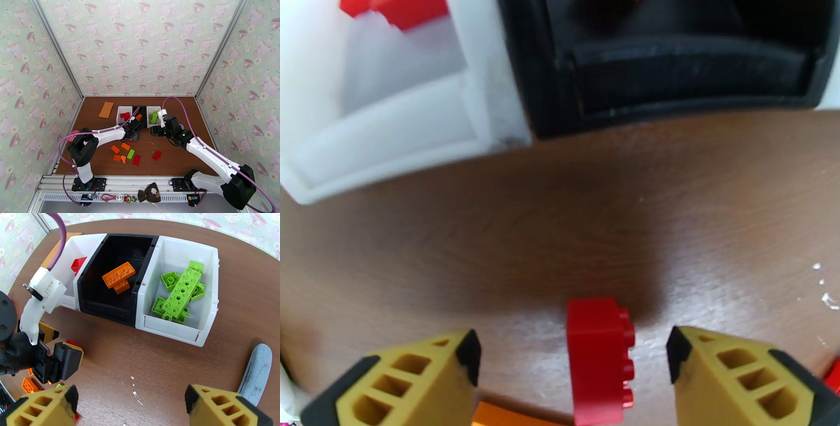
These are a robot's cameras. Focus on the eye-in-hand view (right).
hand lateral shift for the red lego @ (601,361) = 0.009m to the right
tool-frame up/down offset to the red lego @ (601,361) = 0.004m down
